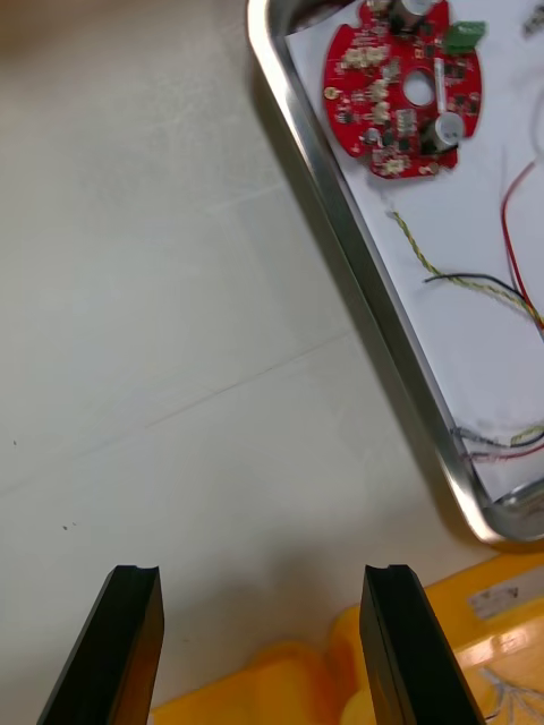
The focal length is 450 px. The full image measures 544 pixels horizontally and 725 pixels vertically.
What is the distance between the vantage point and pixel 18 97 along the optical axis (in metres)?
0.232

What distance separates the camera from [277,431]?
0.887 ft

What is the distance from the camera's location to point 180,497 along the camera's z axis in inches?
10.81

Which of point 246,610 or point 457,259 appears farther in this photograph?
point 246,610

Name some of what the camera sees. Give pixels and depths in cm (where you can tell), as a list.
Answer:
- black cable (470, 276)
- yellow bin (350, 657): 27.3 cm

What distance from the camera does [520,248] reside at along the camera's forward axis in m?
0.260

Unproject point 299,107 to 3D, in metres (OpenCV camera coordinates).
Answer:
(0.019, -0.128, 0.223)

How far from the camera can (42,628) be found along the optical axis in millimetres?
288

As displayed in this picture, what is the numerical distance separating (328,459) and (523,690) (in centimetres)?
21.7

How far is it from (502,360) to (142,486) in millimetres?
232

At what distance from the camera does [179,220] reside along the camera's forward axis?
0.820 ft

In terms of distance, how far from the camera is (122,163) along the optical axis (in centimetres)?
24.4

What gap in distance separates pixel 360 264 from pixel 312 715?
24.5cm

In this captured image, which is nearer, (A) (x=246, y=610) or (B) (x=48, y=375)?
(B) (x=48, y=375)

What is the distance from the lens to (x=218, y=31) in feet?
0.772

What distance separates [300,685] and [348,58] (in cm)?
35.3

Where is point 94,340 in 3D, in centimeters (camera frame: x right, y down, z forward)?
(-9.7, -1.3, 25.8)
